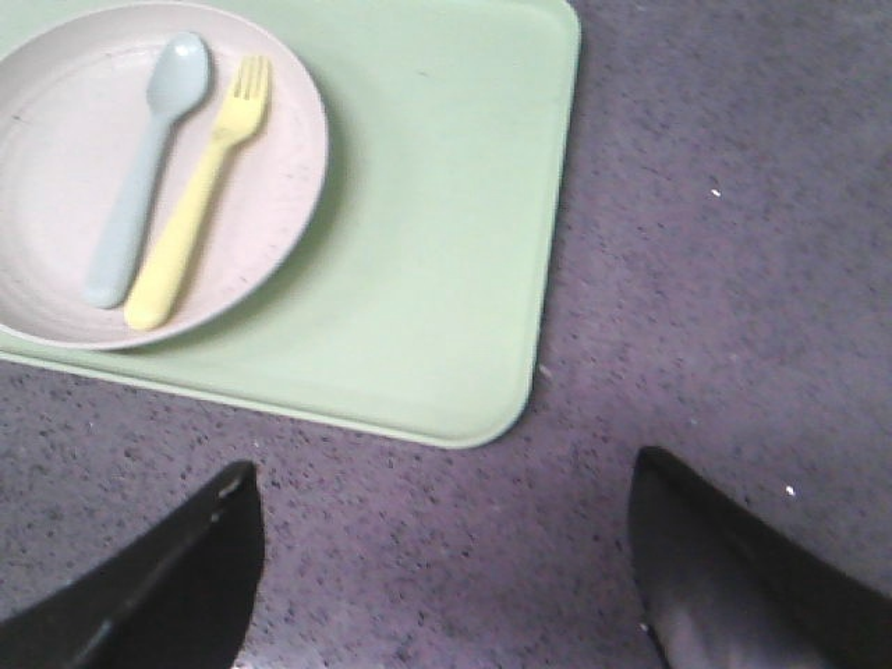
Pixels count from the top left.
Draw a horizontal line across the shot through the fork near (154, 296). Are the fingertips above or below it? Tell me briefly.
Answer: The fingertips appear below the fork near (154, 296) in the shot.
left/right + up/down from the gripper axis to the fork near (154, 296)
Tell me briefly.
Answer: You'd move 14.0 cm left and 3.3 cm down.
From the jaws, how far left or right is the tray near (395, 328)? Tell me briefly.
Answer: Estimate: 2.7 cm left.
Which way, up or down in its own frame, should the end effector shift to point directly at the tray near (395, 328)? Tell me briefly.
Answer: The gripper should go down.
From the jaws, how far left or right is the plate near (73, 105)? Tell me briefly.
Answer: Estimate: 20.8 cm left.
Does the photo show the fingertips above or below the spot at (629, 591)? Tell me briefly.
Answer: The fingertips appear above the spot at (629, 591) in the photo.
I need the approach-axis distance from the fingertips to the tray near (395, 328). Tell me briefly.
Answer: About 21.1 cm, forward only.
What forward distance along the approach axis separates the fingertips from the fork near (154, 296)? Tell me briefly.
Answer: I'd say 20.9 cm.
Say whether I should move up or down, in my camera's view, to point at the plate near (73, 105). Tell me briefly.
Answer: Needs to go up.
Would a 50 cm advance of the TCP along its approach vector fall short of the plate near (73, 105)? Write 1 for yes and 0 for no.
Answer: 0
